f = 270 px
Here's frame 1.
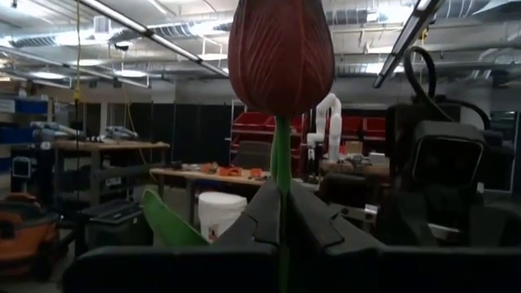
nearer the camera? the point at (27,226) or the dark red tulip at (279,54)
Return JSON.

{"result": "dark red tulip at (279,54)"}

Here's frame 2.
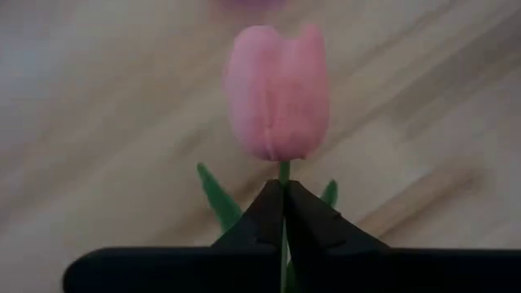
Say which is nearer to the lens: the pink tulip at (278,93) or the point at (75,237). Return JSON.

{"result": "pink tulip at (278,93)"}

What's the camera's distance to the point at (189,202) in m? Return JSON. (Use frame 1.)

{"result_m": 3.10}

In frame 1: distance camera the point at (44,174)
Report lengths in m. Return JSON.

{"result_m": 3.10}

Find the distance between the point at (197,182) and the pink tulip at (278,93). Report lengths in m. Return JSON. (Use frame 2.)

{"result_m": 0.08}

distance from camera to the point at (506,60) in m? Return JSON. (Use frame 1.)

{"result_m": 3.83}

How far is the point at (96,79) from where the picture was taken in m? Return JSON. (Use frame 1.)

{"result_m": 5.31}

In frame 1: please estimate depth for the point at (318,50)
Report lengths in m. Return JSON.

{"result_m": 0.09}

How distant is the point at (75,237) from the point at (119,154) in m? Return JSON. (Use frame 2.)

{"result_m": 0.05}

